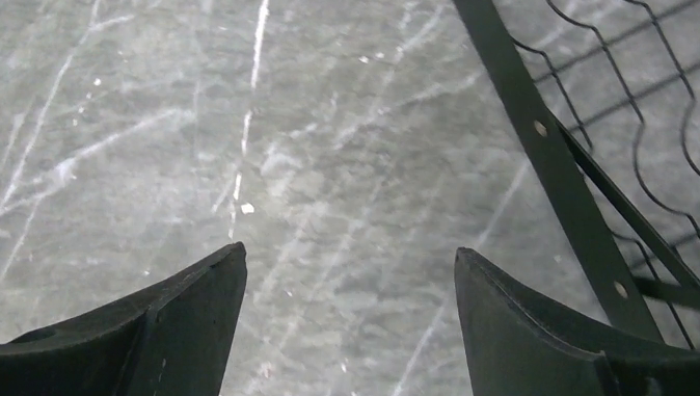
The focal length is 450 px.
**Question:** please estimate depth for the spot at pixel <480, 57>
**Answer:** 291 millimeters

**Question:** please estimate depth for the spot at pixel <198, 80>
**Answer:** 295 millimeters

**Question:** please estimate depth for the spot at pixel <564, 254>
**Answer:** 286 millimeters

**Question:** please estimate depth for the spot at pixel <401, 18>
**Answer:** 293 millimeters

